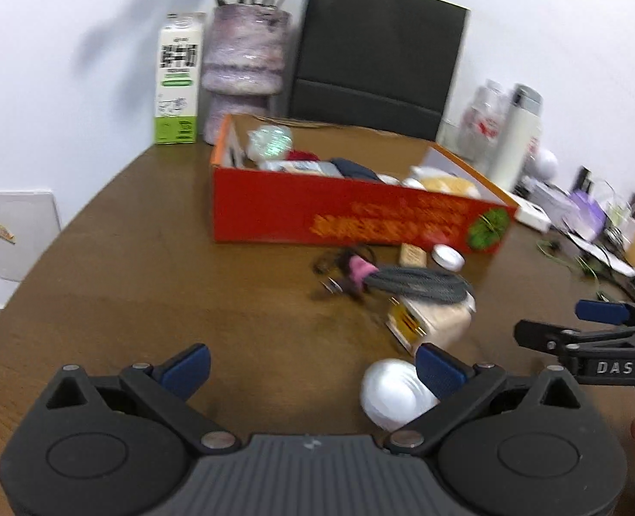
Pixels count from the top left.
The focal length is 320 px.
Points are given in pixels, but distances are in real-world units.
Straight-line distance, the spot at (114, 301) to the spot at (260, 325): 11.2 cm.
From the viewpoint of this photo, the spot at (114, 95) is 50.3 cm away.
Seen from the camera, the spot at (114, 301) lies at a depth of 20.0 cm.
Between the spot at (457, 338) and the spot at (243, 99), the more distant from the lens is the spot at (243, 99).
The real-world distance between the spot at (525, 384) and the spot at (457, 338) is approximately 16.2 cm.
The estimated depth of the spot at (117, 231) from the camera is 26.8 cm.
